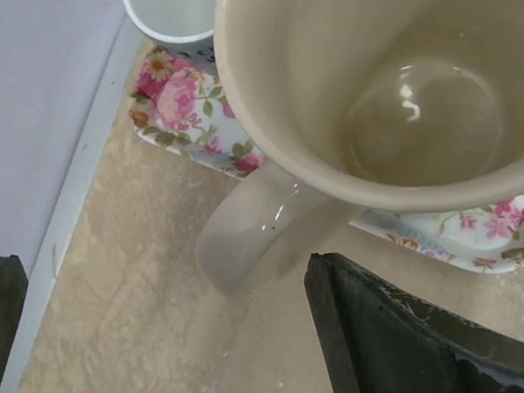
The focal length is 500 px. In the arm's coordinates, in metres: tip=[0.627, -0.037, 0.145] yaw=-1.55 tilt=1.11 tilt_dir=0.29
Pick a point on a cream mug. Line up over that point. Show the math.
Cream mug: at (389, 120)
Going straight down, the gripper lands at: (286, 280)
Gap right in the picture ≈ 0.056 m
Gap up in the picture ≈ 0.068 m
Picture right, in the arm's axes = (cos(yaw), sin(yaw)) = (cos(-1.55), sin(-1.55)) = (0.021, -1.000)
Picture up, in the arm's axes = (-sin(yaw), cos(yaw)) = (1.000, 0.021)
Move = gap right · picture right + gap up · picture up = 0.056 · (0.021, -1.000) + 0.068 · (1.000, 0.021) = (0.069, -0.055) m
New position = tip + move = (0.627, -0.037) + (0.069, -0.055) = (0.696, -0.092) m
Length of the move = √(0.069² + (-0.055)²) = 0.088 m
Lined up already (within 0.02 m)? 0.088 ≥ 0.02, so no
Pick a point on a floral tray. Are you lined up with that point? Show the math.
Floral tray: at (487, 238)
Going straight down, the gripper lands at: (286, 280)
Gap right in the picture ≈ 0.090 m
Gap up in the picture ≈ 0.016 m
Picture right, in the arm's axes = (cos(yaw), sin(yaw)) = (cos(-1.55), sin(-1.55)) = (0.021, -1.000)
Picture up, in the arm's axes = (-sin(yaw), cos(yaw)) = (1.000, 0.021)
Move = gap right · picture right + gap up · picture up = 0.090 · (0.021, -1.000) + 0.016 · (1.000, 0.021) = (0.018, -0.090) m
New position = tip + move = (0.627, -0.037) + (0.018, -0.090) = (0.645, -0.127) m
Length of the move = √(0.018² + (-0.090)²) = 0.092 m
Lined up (within 0.02 m)? 0.092 ≥ 0.02, so no
